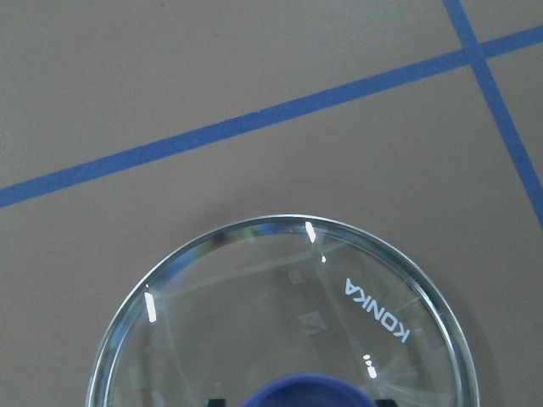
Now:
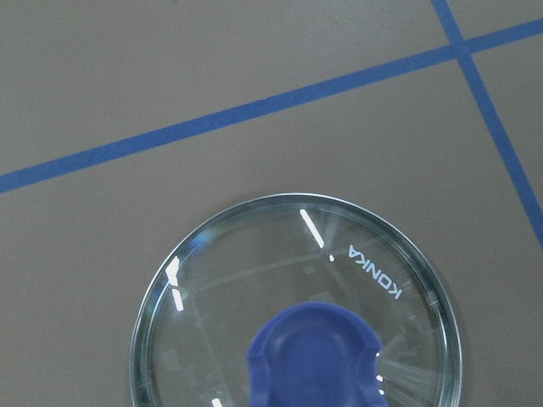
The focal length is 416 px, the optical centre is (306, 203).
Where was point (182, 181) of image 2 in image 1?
[168, 202]
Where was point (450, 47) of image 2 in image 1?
[463, 52]
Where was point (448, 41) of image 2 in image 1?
[461, 45]
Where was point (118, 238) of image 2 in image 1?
[99, 265]
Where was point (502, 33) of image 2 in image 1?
[521, 35]
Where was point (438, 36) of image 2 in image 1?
[449, 40]
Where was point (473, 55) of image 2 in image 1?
[488, 60]
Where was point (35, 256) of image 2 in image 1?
[11, 284]
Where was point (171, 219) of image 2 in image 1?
[156, 244]
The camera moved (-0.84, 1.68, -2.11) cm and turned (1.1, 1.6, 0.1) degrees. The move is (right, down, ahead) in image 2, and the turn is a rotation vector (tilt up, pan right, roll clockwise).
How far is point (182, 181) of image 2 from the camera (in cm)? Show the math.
In image 1: (168, 202)
Lens distortion: small
With the camera's turn undone = (168, 202) rotated by (-1.1, -1.6, -0.1) degrees = (155, 210)
Shift in y = 210 - 181 = 29 px
Pixels from centre = 210 - 203 = 7 px
Depth = (focal length * move down - pixels from centre * move ahead) / shift = (416 * 1.68 - 7 * (-2.11)) / 29 = (698.88 - (-14.77)) / 29 = 713.65 / 29 = 24.6 cm
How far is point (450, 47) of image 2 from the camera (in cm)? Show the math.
In image 1: (463, 52)
Lens distortion: small
With the camera's turn undone = (463, 52) rotated by (-1.1, -1.6, -0.1) degrees = (449, 62)
Shift in y = 62 - 47 = 15 px
Pixels from centre = 62 - 203 = -141 px
Depth = (focal length * move down - pixels from centre * move ahead) / shift = (416 * 1.68 - (-141) * (-2.11)) / 15 = (698.88 - 297.51) / 15 = 401.37 / 15 = 26.8 cm
